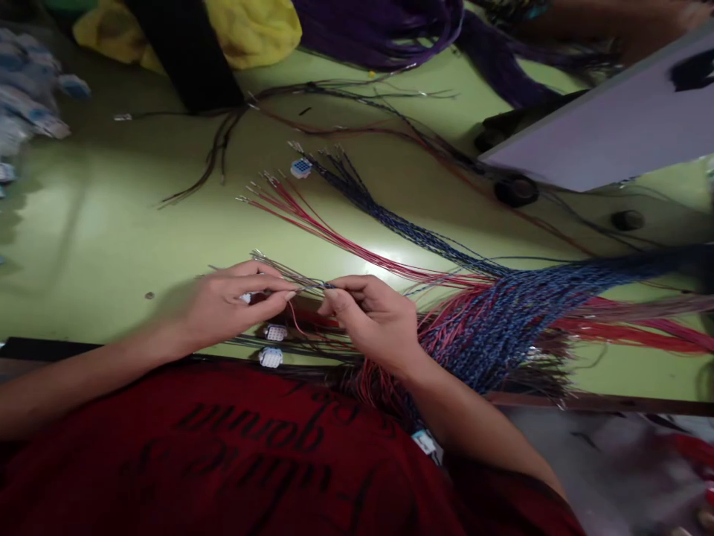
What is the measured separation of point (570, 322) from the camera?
1.551ft

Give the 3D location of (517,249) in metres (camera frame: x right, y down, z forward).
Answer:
(0.291, -0.045, 0.530)

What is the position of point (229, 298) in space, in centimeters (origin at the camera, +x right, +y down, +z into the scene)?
(-10.4, 3.3, 17.5)

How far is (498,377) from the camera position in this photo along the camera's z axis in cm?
37.4

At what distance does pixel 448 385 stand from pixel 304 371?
14.6 cm

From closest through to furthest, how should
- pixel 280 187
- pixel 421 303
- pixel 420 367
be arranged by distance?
pixel 420 367 < pixel 280 187 < pixel 421 303

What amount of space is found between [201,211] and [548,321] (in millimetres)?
534

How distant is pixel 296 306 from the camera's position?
10.38 inches

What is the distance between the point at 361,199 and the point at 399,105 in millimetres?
284

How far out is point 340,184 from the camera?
12.83 inches

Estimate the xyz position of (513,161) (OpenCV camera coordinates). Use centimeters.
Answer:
(24.5, -22.9, 45.3)

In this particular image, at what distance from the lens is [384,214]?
0.349 metres

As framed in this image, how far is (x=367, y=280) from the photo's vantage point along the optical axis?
21.0cm

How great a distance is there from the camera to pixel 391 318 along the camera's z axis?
20.7 cm

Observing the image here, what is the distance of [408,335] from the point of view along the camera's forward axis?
0.697 feet

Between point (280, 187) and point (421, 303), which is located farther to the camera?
point (421, 303)

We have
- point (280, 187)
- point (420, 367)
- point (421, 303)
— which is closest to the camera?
point (420, 367)

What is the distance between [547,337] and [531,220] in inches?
10.32

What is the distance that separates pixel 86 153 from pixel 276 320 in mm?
341

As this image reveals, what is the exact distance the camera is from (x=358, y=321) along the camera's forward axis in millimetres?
205

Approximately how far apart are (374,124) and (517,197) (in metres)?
0.278
